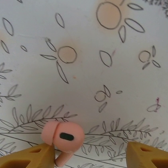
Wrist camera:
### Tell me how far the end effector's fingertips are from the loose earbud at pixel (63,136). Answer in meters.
0.023

